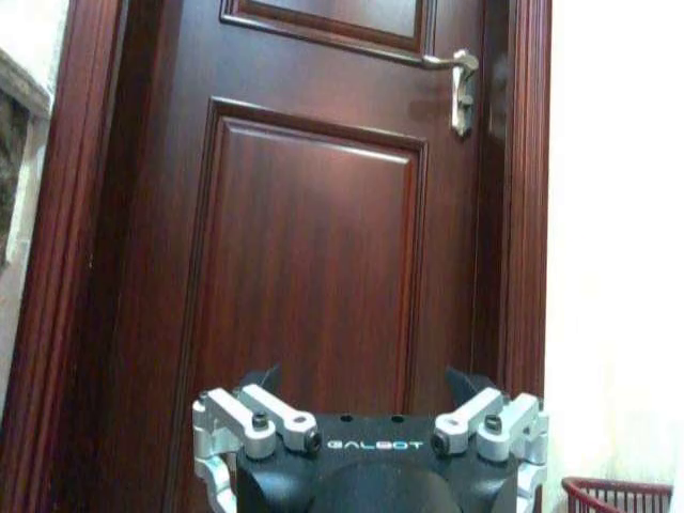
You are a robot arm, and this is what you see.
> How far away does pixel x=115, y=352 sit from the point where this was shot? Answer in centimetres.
Roughly 65.1 centimetres from the viewpoint.
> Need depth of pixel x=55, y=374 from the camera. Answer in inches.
Looks like 21.2 inches.
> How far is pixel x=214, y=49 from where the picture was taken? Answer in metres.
About 0.724 metres.
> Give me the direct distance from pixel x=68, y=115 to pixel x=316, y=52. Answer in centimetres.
Straight line: 46.3 centimetres.
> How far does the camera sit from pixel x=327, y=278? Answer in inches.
Looks like 28.2 inches.
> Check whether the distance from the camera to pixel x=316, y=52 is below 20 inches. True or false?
False.
